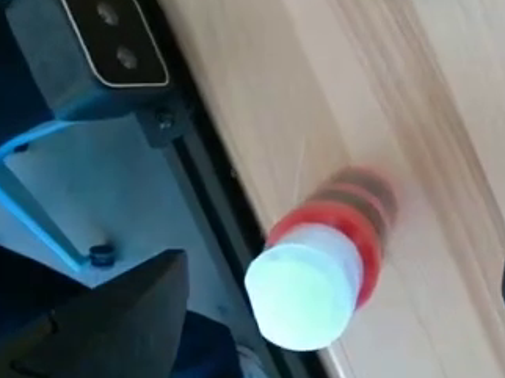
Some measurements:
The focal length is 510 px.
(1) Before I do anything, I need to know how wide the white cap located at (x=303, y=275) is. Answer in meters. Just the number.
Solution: 0.031
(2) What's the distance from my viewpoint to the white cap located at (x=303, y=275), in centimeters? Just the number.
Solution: 11.9
